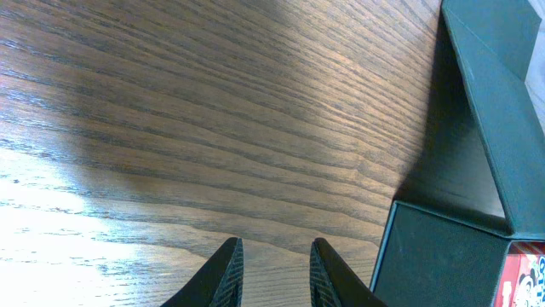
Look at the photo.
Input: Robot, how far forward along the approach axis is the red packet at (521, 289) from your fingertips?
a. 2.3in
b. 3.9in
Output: a. 2.3in
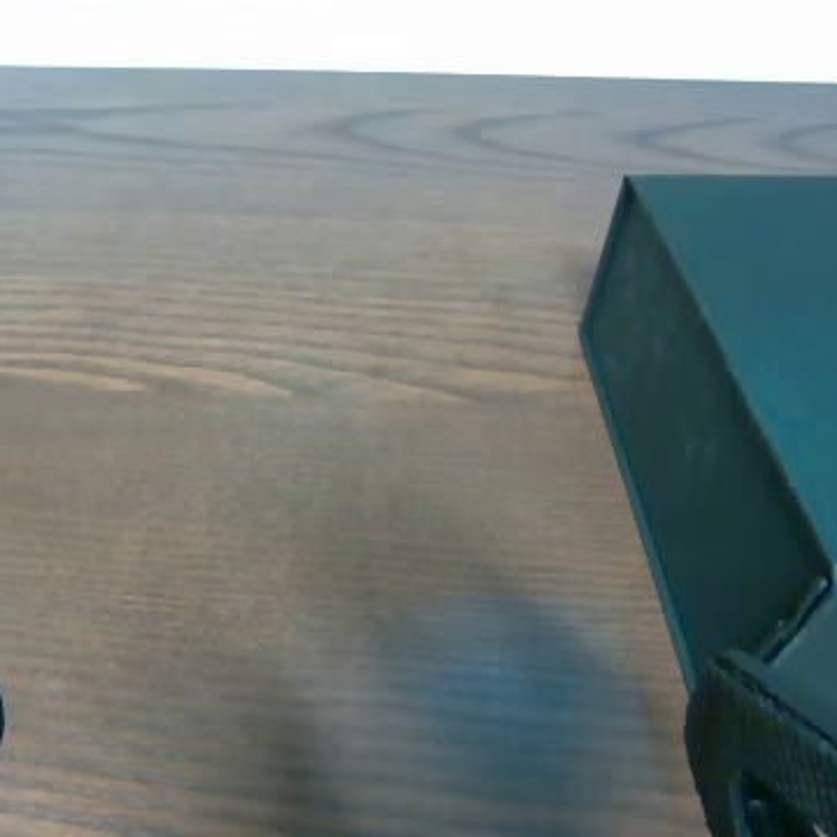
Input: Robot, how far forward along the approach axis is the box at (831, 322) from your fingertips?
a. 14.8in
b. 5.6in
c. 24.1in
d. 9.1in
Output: b. 5.6in
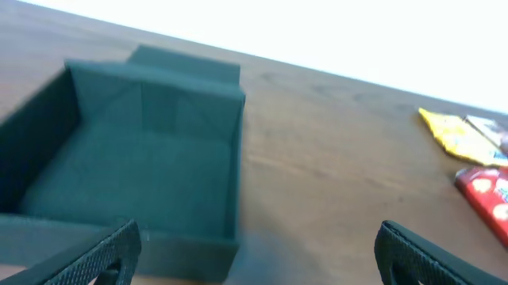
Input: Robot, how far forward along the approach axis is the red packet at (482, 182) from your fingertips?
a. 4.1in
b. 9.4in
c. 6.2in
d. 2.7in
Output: b. 9.4in
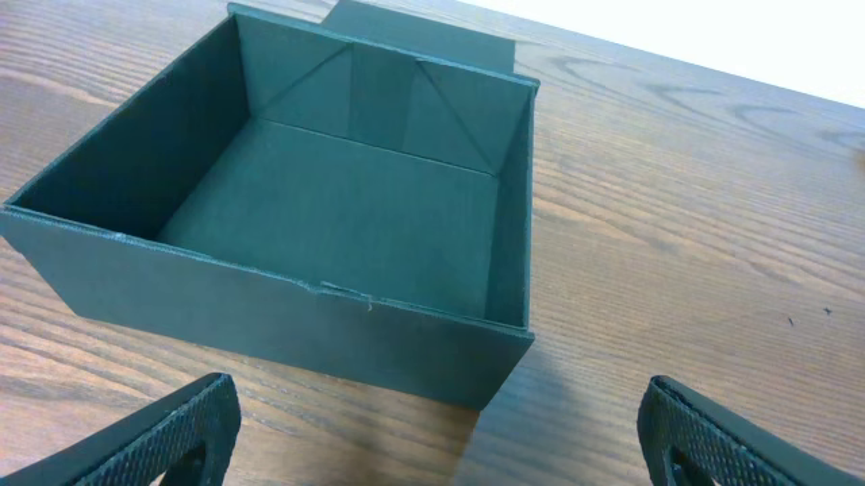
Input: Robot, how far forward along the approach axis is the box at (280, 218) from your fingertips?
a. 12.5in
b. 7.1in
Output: b. 7.1in
